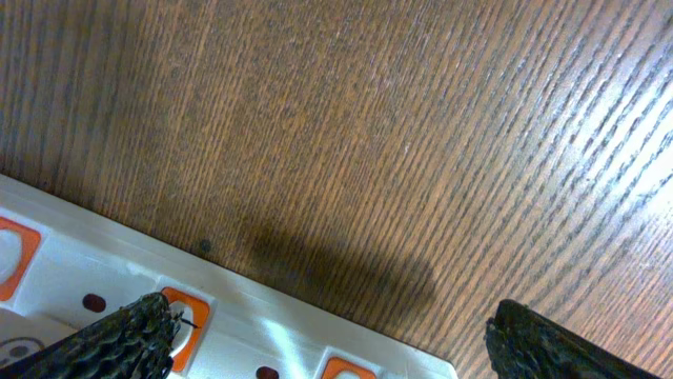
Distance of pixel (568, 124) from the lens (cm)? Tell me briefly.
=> I'd say 10.3 cm.
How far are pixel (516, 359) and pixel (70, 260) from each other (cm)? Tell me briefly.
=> My estimate is 12.5 cm.
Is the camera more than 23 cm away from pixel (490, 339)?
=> nope
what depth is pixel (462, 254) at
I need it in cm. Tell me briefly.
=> Around 11.4 cm.
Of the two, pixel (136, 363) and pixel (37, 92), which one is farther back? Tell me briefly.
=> pixel (37, 92)
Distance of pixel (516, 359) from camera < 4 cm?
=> nope
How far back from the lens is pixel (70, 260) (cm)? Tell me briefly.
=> I'd say 9.9 cm.
